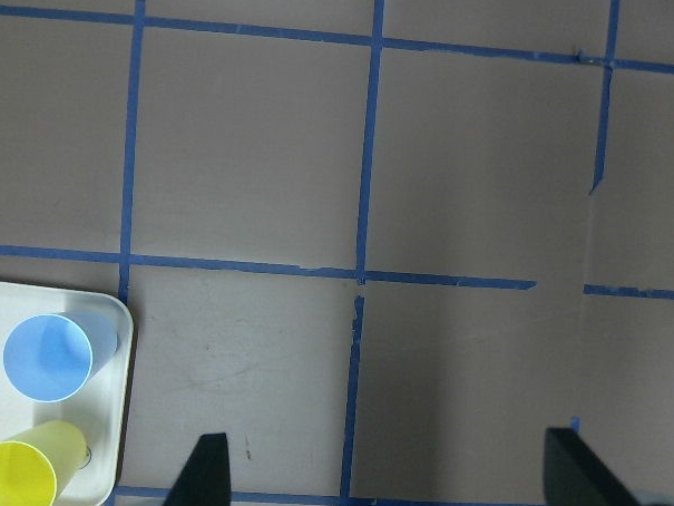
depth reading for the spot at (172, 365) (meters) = 0.530
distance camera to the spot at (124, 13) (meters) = 0.516
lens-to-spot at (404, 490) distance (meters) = 0.543
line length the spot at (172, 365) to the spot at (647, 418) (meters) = 0.509
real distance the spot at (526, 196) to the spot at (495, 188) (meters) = 0.034
